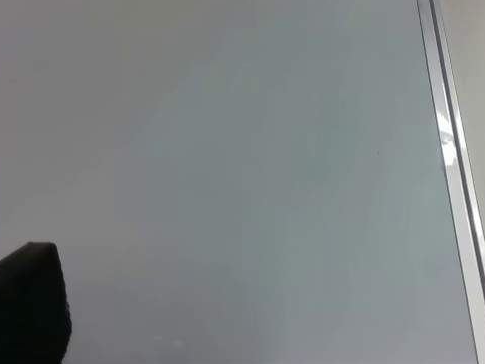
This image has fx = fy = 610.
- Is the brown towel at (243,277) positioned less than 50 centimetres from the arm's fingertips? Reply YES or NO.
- I don't see any brown towel in this image.
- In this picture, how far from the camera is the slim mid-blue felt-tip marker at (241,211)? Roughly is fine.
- No slim mid-blue felt-tip marker in view, so I can't say.
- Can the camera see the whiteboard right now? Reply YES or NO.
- YES
